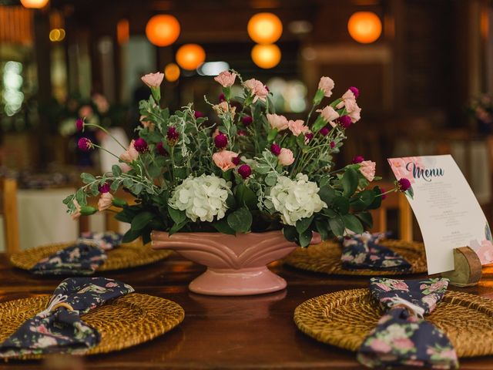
Check which of the folded napkin at x=407, y=326 and the menu card holder is farther from the camera. Reply in plain English. -> Probably the menu card holder.
Tell me the distance between the round woven placemat at x=110, y=264 and the flower arrangement at x=237, y=167. (Unit: metres) Reply in plain English. -> About 0.45 metres apart.
Would you say the pink ceramic footed bowl at x=229, y=260 lies more than 3 metres from where the camera is? (yes/no) -> no
Please compute the straight-line distance between the pink ceramic footed bowl at x=229, y=260 and the pedestal base of bowl at x=237, y=282. (Unit: metres) Reply in plain English. -> 0.05 metres
What's the range from the camera to the pedestal base of bowl at x=237, y=282? (Unit: metres) Reply in plain English. -> I'd say 1.91 metres.
